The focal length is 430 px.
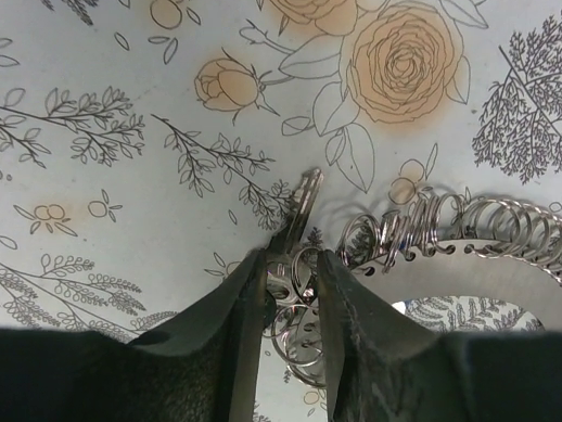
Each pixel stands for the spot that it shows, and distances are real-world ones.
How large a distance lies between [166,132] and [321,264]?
63 mm

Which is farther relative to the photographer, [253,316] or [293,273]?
[293,273]

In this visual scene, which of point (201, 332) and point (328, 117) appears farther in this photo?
point (328, 117)

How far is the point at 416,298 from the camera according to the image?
172 millimetres

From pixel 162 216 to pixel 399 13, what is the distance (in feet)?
0.33

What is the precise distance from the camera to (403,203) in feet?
0.51

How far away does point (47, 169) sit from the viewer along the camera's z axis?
5.18 inches

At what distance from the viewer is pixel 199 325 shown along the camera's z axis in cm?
8.2

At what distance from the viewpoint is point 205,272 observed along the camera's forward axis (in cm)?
15.4

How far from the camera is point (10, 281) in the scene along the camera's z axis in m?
0.14

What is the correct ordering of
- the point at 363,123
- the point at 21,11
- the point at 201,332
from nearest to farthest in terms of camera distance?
the point at 201,332 → the point at 21,11 → the point at 363,123

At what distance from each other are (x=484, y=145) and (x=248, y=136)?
0.283 ft

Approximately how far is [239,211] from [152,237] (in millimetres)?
31

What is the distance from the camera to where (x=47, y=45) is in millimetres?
118

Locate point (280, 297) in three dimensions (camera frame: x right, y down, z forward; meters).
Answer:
(0.000, 0.033, 0.161)

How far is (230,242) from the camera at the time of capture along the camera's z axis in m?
0.15

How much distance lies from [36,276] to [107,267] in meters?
0.02

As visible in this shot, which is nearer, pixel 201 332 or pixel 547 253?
pixel 201 332

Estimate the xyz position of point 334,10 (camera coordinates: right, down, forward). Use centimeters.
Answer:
(1.6, -6.1, 12.7)

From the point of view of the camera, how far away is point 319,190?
149mm

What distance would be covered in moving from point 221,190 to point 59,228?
0.05 metres

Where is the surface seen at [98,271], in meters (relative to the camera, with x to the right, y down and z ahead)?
(-0.063, 0.021, 0.147)

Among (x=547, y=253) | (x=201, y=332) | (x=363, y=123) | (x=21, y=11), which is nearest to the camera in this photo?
(x=201, y=332)
